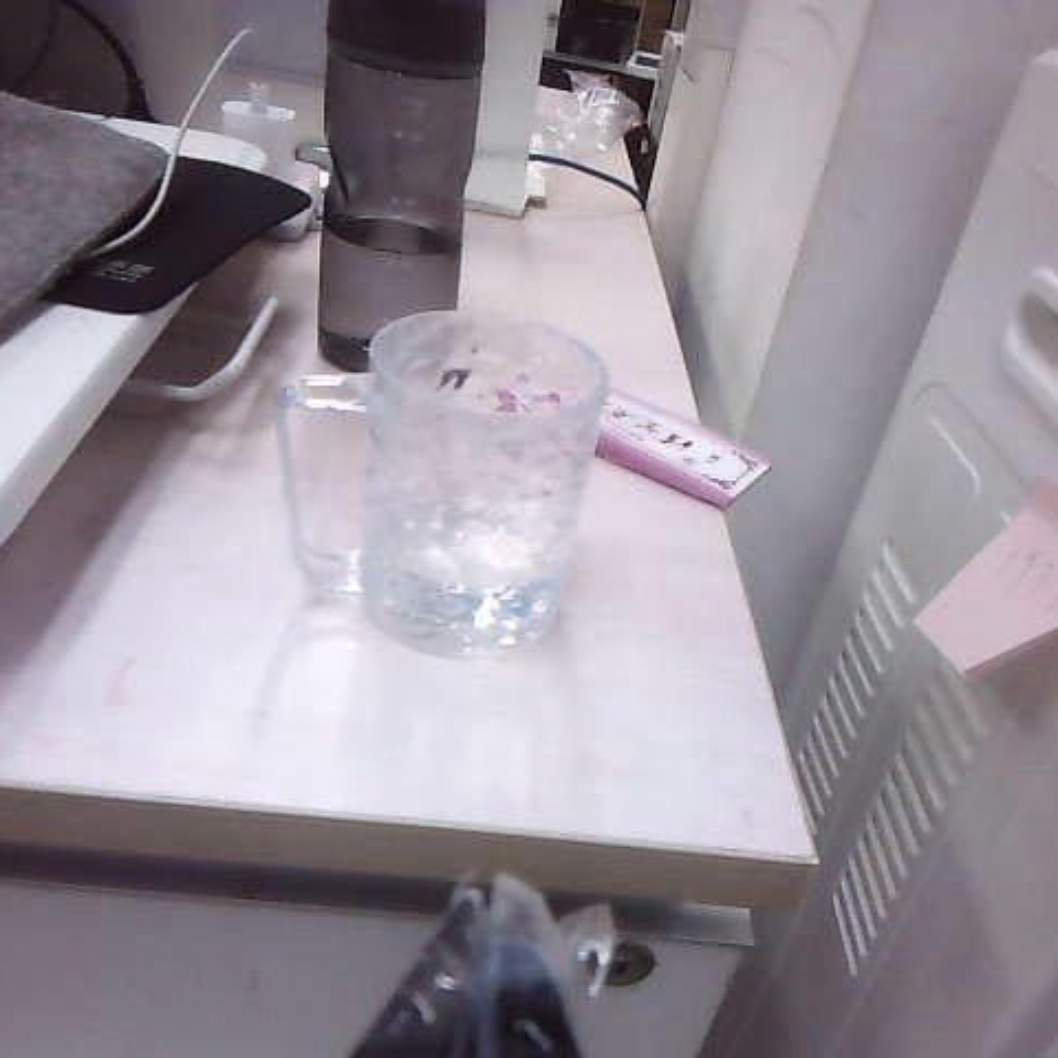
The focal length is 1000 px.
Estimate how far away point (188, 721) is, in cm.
30.5
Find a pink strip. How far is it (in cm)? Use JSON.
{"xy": [673, 450], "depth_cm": 48.3}
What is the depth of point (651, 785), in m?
0.31
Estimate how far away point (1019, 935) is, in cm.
36.4
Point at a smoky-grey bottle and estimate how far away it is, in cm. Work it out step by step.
Position in the image: (400, 179)
Endpoints: (328, 182), (465, 186)
Span in pixels = √((465 - 328)² + (186 - 182)²) = 137 px
Physical span ≈ 6.4 cm
Distance = focal length · physical span / span in pixels = 1000 · 6.4 / 137 = 46.7 cm
